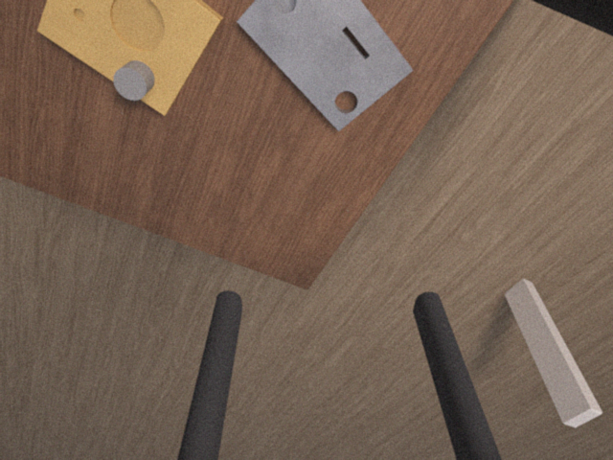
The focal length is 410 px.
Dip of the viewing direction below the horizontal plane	52°
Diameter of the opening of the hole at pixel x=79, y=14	0.011 m
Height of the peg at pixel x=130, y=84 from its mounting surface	0.025 m
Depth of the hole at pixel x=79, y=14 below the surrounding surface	0.004 m
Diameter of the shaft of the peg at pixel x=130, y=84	0.033 m
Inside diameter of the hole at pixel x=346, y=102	0.025 m
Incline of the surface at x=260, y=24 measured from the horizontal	0°
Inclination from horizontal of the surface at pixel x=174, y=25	0°
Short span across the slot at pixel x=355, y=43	0.006 m
